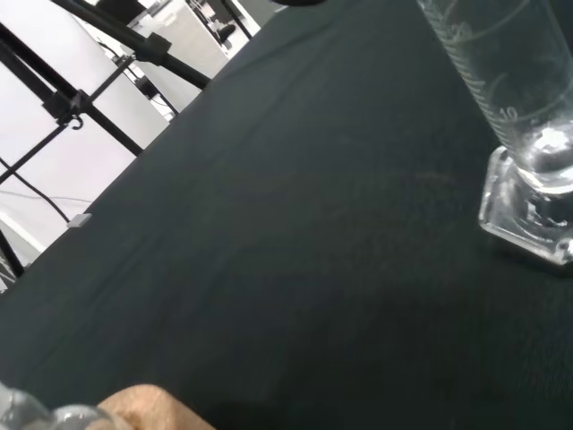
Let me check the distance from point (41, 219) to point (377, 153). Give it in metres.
About 2.132 metres.

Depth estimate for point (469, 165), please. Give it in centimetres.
It's 22.7 centimetres away.

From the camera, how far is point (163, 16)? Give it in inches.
Its depth is about 101.0 inches.

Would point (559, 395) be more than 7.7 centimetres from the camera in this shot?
yep

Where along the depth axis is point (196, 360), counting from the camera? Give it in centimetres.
24.9 centimetres from the camera.

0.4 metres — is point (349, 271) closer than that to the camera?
yep

